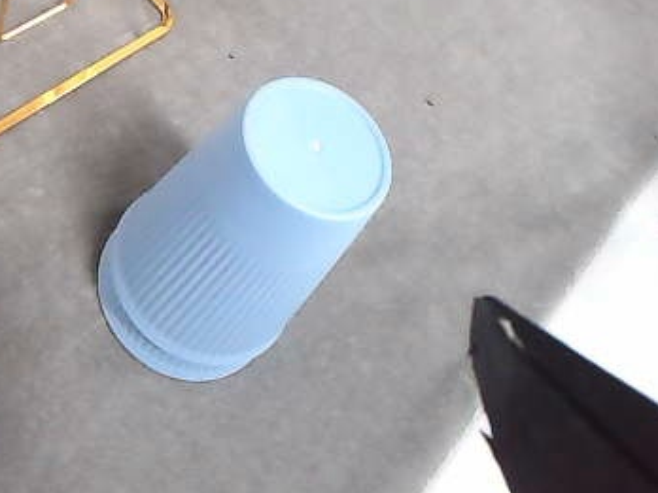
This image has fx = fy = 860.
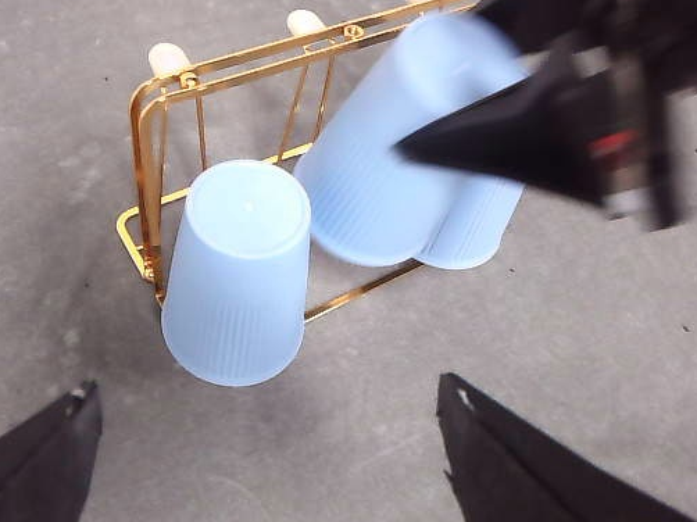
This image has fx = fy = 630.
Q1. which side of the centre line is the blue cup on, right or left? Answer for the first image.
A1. left

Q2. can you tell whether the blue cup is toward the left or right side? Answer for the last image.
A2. left

